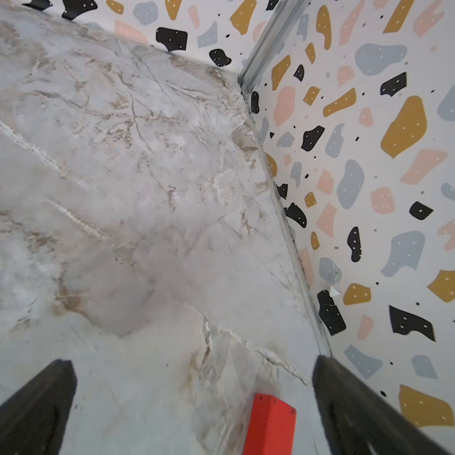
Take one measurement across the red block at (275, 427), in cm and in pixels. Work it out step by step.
Physical size ≈ 3.9 cm
Edges: (249, 423), (294, 431)
Size in the image = sqrt((294 - 249)^2 + (431 - 423)^2) = 46 px
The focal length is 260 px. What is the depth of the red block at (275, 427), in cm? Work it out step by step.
Depth = focal length * physical size / size in the image = 260 * 3.9 / 46 = 22.0 cm
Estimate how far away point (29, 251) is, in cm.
22.5
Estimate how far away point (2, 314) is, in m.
0.20
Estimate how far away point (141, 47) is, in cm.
40.4
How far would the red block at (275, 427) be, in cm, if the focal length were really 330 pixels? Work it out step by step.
Depth = focal length * physical size / size in the image = 330 * 3.9 / 46 = 28.0 cm
